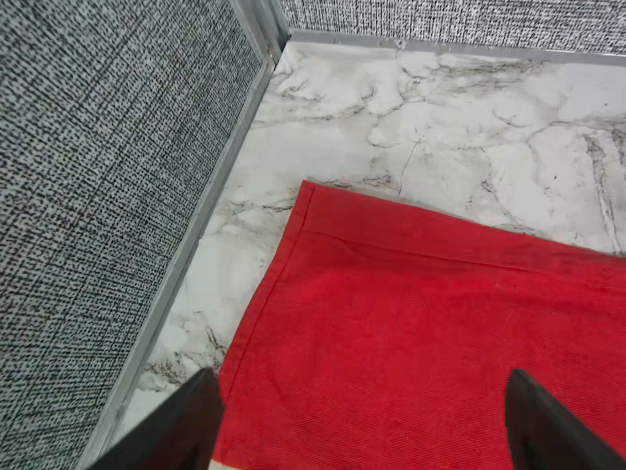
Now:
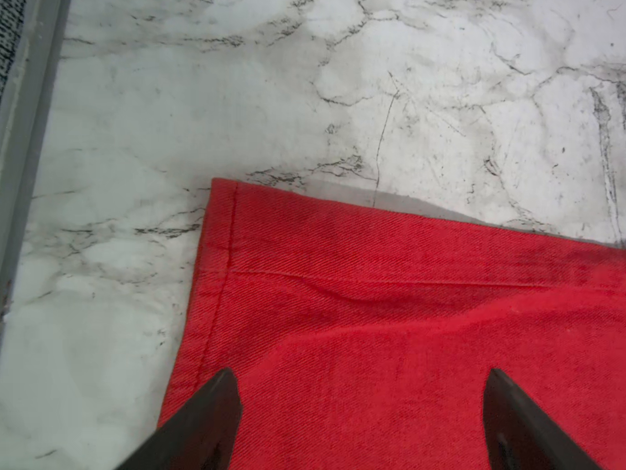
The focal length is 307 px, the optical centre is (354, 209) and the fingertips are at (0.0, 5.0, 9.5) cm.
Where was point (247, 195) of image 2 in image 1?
[320, 190]
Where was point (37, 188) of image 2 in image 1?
[226, 184]
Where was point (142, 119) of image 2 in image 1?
[276, 154]
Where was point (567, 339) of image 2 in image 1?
[554, 321]
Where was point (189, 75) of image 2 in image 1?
[302, 134]
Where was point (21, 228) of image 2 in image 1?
[216, 200]
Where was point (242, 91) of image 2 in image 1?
[327, 141]
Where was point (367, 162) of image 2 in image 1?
[394, 179]
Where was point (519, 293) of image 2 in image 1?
[502, 273]
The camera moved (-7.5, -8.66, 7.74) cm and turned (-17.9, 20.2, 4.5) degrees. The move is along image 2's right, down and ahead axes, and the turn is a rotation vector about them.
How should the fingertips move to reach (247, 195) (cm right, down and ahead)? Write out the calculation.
In image 1: (320, 190)
Lens distortion: small
Without the rotation = (320, 190) rotated by (17.9, -20.2, -4.5) degrees = (186, 87)
Disparity in y = 87 - 195 = -108 px
Pixels from centre = 87 - 209 = -122 px
Depth = (focal length * move down - pixels from centre * move ahead) / disparity = (307 * (-8.66) - (-122) * 7.74) / (-108) = (-2658.62 - (-944.28)) / (-108) = -1714.34 / (-108) = 15.9 cm
Right of the camera = (x - centre x) * depth / focal length = (247 - 354) * 15.9 / 307 = -5.5 cm
Down from the camera = (y - centre y) * depth / focal length = (195 - 209) * 15.9 / 307 = -0.7 cm
Offset = (right, down, depth) - fingertips = (-5.5, -0.7, 15.9) - (0.0, 5.0, 9.5) = (-5.5, -5.7, 6.4) cm
If I closed now, would that point be between the fingertips? no
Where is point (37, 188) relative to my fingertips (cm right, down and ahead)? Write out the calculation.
In image 1: (226, 184)
Lens distortion: small
Without the rotation = (226, 184) rotated by (17.9, -20.2, -4.5) degrees = (41, 78)
Disparity in y = 78 - 188 = -110 px
Pixels from centre = 78 - 209 = -131 px
Depth = (focal length * move down - pixels from centre * move ahead) / disparity = (307 * (-8.66) - (-131) * 7.74) / (-110) = (-2658.62 - (-1013.94)) / (-110) = -1644.68 / (-110) = 15.0 cm
Right of the camera = (x - centre x) * depth / focal length = (37 - 354) * 15.0 / 307 = -15.5 cm
Down from the camera = (y - centre y) * depth / focal length = (188 - 209) * 15.0 / 307 = -1.0 cm
Offset = (right, down, depth) - fingertips = (-15.5, -1.0, 15.0) - (0.0, 5.0, 9.5) = (-15.5, -6.0, 5.5) cm
If I closed now, would that point be between the fingertips? no
